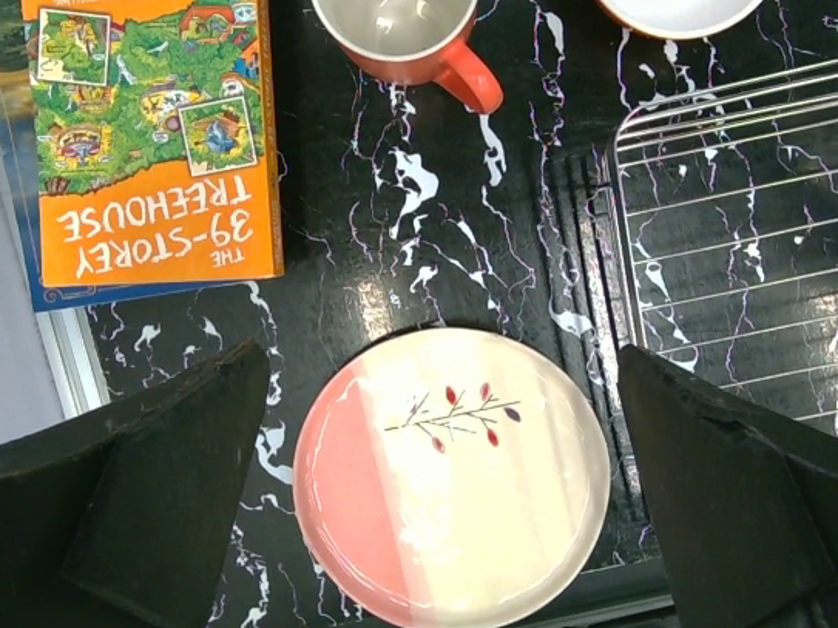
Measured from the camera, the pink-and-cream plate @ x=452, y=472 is 40cm away.
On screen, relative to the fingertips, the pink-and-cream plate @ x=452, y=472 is lower.
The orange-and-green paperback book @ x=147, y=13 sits 29cm from the gripper's fingertips.
